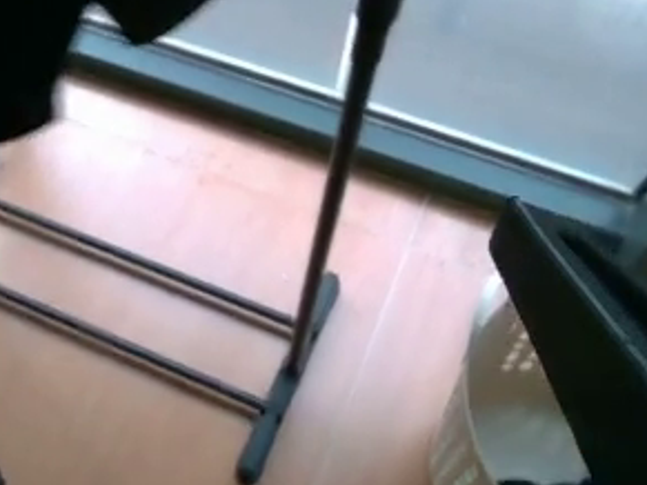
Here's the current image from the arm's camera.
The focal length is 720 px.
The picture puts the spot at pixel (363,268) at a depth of 1.35 m.
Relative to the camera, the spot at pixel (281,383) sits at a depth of 1.25 m.
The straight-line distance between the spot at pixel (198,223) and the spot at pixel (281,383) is 0.33 m.
